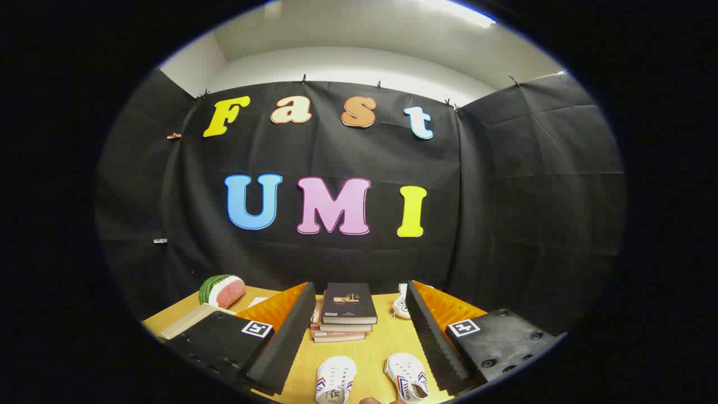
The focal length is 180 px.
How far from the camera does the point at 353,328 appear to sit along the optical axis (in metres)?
0.428

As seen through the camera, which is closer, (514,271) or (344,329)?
(344,329)

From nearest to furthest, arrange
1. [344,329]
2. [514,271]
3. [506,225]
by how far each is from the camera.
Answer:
[344,329]
[514,271]
[506,225]

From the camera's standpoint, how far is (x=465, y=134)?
40.92 inches

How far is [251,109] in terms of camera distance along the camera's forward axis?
81.5cm

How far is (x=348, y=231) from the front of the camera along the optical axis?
2.998 ft

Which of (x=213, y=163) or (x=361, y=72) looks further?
(x=361, y=72)

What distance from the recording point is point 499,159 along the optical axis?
0.818m

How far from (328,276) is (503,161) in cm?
121.2

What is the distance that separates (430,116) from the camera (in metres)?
1.011

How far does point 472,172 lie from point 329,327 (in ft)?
3.872

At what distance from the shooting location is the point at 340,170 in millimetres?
909

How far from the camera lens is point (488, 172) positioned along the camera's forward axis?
89.4 cm

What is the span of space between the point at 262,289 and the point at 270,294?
77 mm

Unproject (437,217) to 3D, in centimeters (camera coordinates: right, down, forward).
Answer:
(42.2, 5.2, 100.3)

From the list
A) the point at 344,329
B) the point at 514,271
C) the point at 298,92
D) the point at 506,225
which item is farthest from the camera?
the point at 298,92

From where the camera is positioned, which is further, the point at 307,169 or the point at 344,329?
the point at 307,169

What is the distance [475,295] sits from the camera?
0.842 metres

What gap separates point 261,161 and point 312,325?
0.893 m

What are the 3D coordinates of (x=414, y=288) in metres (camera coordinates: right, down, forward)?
(0.040, 0.071, 0.128)

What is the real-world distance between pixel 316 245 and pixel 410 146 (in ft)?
2.669

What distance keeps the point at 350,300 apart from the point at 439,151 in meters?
1.024

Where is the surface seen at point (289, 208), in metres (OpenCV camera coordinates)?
(-0.373, -0.006, 0.864)
